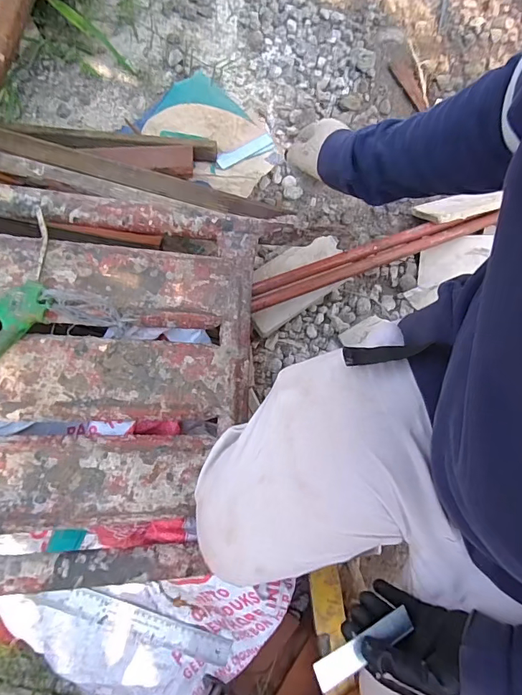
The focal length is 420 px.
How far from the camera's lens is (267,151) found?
2.613 ft

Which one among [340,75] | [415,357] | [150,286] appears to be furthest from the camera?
[340,75]

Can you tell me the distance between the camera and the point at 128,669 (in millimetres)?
600

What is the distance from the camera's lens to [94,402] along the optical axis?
514mm

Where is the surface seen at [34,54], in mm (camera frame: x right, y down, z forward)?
(-450, -582, 833)

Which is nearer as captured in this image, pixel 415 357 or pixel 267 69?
pixel 415 357

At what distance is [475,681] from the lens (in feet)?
1.190

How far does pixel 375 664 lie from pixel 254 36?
3.423 ft

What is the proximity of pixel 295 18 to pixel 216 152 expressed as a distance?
1.148 feet

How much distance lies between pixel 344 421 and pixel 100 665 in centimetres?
52.9

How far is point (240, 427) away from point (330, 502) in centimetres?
14.3

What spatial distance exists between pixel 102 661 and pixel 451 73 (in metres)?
1.182

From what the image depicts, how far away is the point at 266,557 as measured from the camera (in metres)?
0.405

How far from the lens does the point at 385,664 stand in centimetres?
39.1

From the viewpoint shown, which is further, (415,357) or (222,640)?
(222,640)

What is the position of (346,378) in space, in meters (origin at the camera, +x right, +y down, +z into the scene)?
(0.084, 0.031, 0.413)

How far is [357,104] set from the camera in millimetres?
823

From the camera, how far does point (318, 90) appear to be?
0.822m

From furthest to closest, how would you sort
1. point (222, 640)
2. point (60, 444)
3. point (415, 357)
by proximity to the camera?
point (222, 640), point (60, 444), point (415, 357)

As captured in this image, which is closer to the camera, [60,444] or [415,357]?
[415,357]

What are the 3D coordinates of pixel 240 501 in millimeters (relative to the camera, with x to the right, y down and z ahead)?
(-20, 150, 411)

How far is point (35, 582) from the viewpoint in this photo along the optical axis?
46.8 cm

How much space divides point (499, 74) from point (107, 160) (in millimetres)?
599
